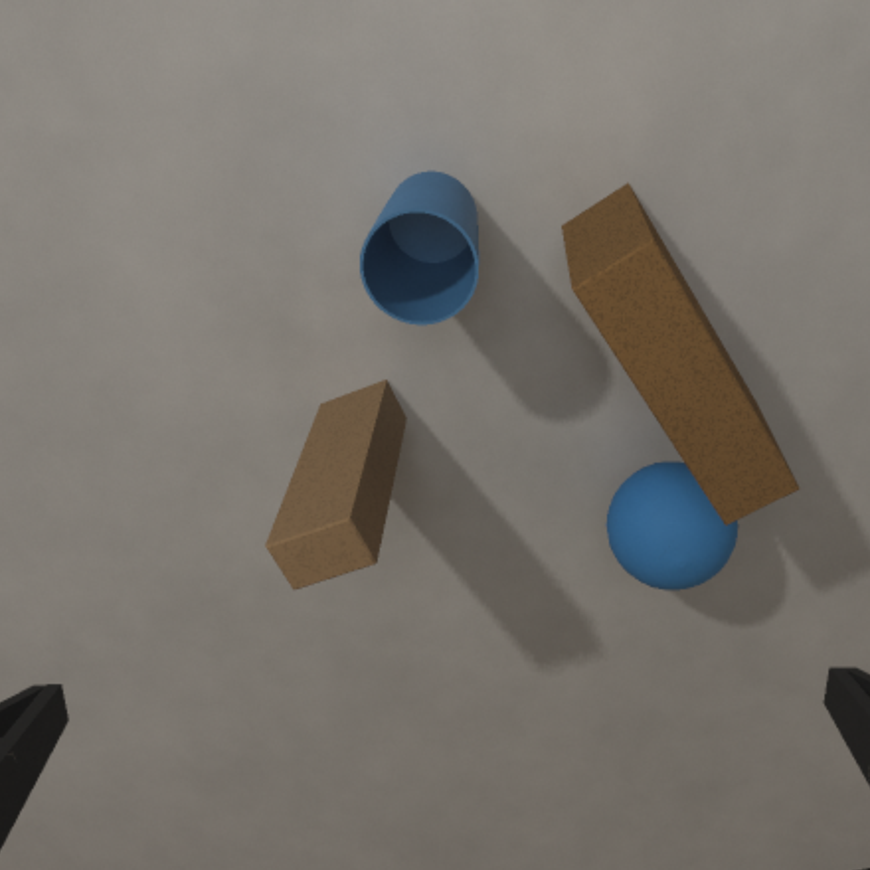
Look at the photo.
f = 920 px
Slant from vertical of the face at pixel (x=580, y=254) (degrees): 0
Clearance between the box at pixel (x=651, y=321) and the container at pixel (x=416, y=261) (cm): 3.1
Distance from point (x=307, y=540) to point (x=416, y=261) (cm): 12.5
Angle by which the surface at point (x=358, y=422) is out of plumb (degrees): 0
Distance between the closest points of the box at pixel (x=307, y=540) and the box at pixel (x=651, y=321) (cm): 9.9
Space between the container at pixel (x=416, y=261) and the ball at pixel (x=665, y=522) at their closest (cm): 11.7
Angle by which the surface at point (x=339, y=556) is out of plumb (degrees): 90
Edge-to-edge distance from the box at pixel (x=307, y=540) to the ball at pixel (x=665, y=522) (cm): 9.6
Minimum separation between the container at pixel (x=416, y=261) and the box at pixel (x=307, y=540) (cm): 5.4
